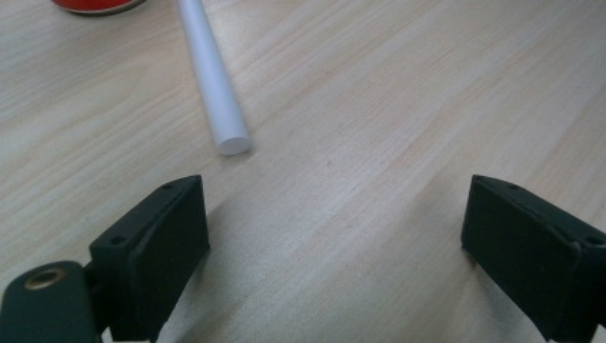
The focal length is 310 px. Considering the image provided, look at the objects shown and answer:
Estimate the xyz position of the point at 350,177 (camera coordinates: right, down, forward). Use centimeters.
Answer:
(1.7, 0.2, 11.4)

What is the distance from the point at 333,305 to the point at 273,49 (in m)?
0.113

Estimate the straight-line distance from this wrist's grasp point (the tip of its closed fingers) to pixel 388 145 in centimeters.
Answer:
3.0

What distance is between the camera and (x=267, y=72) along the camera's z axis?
0.453 feet

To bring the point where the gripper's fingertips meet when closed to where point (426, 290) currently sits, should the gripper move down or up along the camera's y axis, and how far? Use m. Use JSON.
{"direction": "down", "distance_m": 0.030}

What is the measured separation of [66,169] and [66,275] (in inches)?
3.07

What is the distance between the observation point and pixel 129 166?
11.6 centimetres

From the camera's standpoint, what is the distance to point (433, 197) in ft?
0.362

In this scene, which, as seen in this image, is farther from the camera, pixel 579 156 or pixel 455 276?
pixel 579 156

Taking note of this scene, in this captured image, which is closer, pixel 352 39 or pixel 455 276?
pixel 455 276

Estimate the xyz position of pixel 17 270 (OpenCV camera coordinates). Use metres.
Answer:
(-0.091, 0.032, 0.098)

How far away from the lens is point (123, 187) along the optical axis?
112mm

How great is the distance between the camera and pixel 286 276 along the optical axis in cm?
9.8

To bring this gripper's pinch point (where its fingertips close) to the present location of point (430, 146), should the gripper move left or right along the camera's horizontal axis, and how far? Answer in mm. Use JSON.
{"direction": "right", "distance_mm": 40}

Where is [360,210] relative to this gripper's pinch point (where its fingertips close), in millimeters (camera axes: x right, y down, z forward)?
(10, 6, -5)

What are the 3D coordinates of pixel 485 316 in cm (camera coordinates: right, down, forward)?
(5.5, 4.4, 9.3)

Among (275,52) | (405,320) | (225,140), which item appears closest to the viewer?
(405,320)

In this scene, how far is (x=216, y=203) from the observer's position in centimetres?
10.9

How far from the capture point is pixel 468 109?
0.423 ft

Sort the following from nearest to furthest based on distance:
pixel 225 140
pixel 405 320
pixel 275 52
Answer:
pixel 405 320, pixel 225 140, pixel 275 52

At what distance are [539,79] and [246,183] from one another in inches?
5.36

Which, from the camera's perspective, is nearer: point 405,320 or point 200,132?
point 405,320

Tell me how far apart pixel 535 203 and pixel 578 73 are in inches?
4.38

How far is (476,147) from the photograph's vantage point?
4.74 inches

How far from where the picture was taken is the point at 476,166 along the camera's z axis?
11.6cm
